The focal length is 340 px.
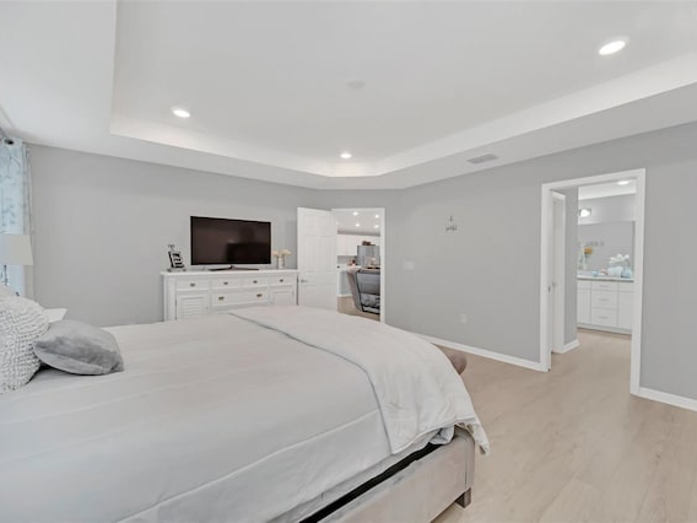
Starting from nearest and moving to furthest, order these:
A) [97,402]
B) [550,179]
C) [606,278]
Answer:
[97,402]
[550,179]
[606,278]

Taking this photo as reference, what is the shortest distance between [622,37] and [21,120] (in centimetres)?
459

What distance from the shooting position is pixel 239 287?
4.44m

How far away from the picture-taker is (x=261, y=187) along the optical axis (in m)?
5.05

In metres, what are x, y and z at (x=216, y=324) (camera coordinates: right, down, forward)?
(-0.95, 0.45, 2.45)

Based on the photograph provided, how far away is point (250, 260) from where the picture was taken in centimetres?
487

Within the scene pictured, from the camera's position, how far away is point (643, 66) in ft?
7.89

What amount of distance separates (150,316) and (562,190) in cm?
523

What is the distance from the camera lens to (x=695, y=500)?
178 cm

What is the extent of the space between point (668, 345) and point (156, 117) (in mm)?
5255

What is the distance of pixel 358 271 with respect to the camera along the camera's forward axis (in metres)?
7.45

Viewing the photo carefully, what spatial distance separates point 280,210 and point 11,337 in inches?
161

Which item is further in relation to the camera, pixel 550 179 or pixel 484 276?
pixel 484 276

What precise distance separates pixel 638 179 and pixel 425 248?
8.82 feet

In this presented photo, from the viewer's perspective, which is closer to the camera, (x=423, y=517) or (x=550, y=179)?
(x=423, y=517)

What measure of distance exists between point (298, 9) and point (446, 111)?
1754mm

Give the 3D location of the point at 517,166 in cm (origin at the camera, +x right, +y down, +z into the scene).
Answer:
(207, -117, 409)

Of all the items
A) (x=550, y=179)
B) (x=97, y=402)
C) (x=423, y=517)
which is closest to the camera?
(x=97, y=402)

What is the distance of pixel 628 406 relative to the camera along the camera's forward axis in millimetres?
2880

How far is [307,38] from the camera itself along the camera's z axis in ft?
7.10

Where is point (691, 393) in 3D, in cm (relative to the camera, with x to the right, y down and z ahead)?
(295, 113, 283)

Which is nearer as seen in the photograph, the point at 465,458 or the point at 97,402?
the point at 97,402

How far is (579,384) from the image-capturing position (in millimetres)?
3367
